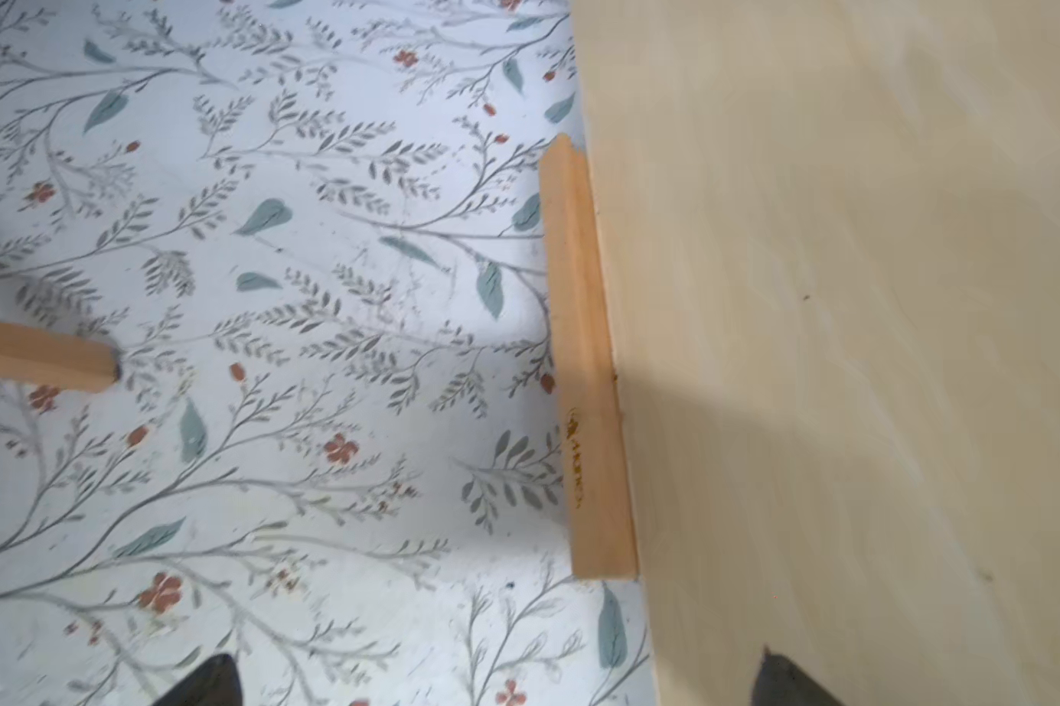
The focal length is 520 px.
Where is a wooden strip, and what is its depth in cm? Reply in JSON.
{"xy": [595, 473], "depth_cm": 20.0}
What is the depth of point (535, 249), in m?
0.301
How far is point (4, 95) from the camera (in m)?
0.297
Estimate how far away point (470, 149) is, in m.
0.321
